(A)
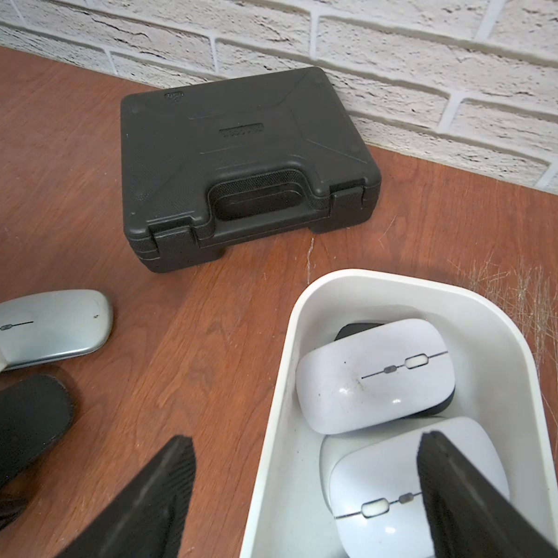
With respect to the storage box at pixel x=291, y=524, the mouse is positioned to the right in the frame.
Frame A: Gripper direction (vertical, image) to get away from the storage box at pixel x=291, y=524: up.
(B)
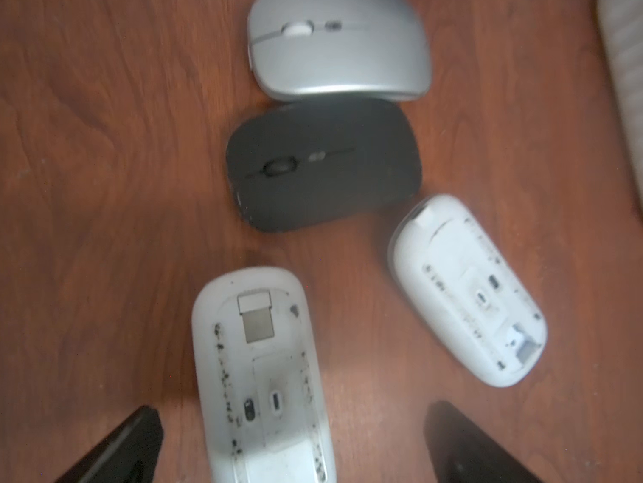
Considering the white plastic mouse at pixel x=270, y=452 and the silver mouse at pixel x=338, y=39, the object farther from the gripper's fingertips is the silver mouse.
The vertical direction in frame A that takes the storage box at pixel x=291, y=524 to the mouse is up.
